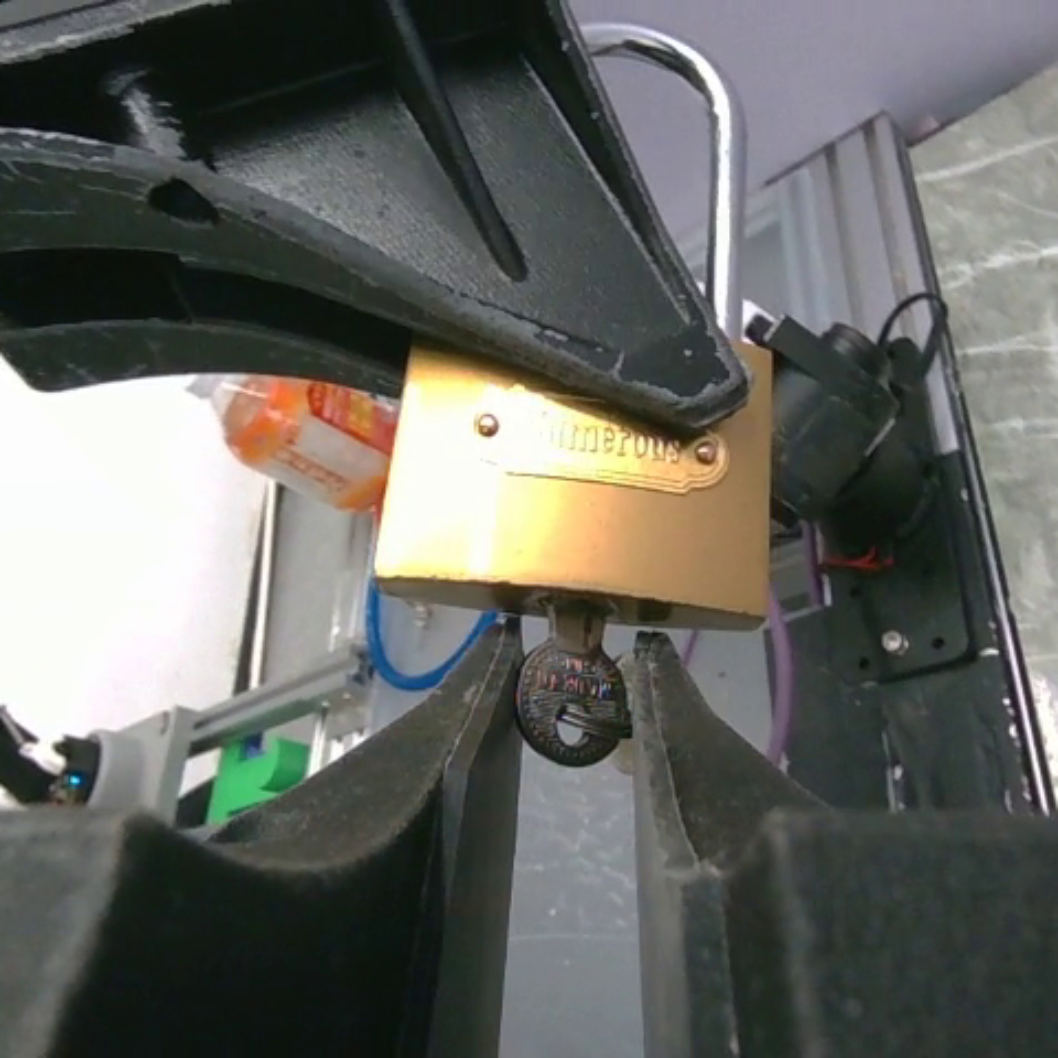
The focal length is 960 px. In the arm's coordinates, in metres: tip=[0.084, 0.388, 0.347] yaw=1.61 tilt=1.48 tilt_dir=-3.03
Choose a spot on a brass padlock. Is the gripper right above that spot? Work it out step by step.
Brass padlock: pixel (552, 505)
Going straight down, the gripper lands at: (582, 644)
Offset right in the picture ≈ 0.013 m, ignoring height (the point only appears left of the landing spot because of the viewpoint)
Offset up in the picture ≈ 0.009 m
Picture right, in the arm's axes = (cos(yaw), sin(yaw)) = (cos(1.61), sin(1.61)) = (-0.039, 0.999)
Picture up, in the arm's axes = (-sin(yaw), cos(yaw)) = (-0.999, -0.039)
Move = offset right × picture right + offset up × picture up = 0.013 × (-0.039, 0.999) + 0.009 × (-0.999, -0.039) = (-0.009, 0.013) m
New position = tip + move = (0.084, 0.388) + (-0.009, 0.013) = (0.075, 0.401) m
Distance to move = √((-0.009)² + 0.013²) = 0.016 m
Lined up (within 0.02 m)? 0.016 < 0.02, so yes
